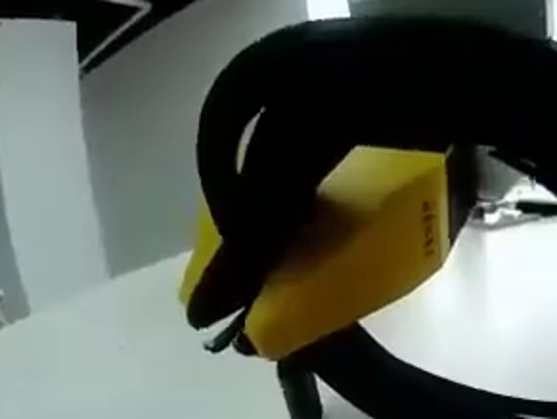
Q1. What distance separates the spot at (224, 377) from the camera? (in metres) Format: JSON
A1. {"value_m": 0.31}

Q2. What's the distance from my viewpoint to the spot at (43, 215)? (in metres) Format: JSON
A2. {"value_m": 2.26}

Q3. Need depth of the spot at (483, 259) from the camera. (in metres) Format: JSON
A3. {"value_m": 0.51}

Q4. Please tell me the depth of the spot at (35, 152) as seen from the camera. (in metres) Format: JSON
A4. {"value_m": 2.25}

Q5. Does the gap between the lens and the spot at (125, 251) exceed 2.3 meters? Format: JSON
A5. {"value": true}

Q6. In this picture, how far from the camera is the spot at (52, 163)? (in metres) Format: JSON
A6. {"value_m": 2.35}

